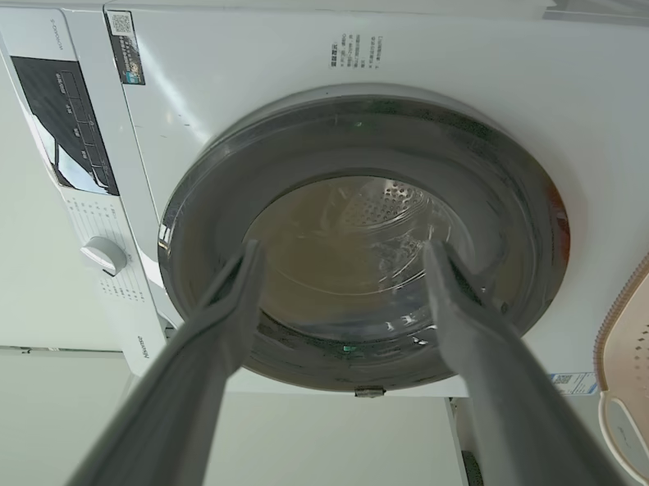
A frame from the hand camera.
Question: Which is nearer in depth, the spot at (74, 411) or the spot at (590, 139)?
Answer: The spot at (590, 139).

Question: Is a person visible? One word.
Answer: No

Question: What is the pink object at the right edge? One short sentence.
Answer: It is a pink plastic item with small holes, possibly a basket.

Question: What distance separates the door at (358, 136) from the camera? (in inches) A rough figure will do.
Answer: 15 inches.

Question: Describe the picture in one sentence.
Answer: Two gripper fingers reach toward the round door of a white front-loading washing machine, seen sideways, with part of a pink plastic item at the right.

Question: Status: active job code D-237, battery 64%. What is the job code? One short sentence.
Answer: The job code is D-237.

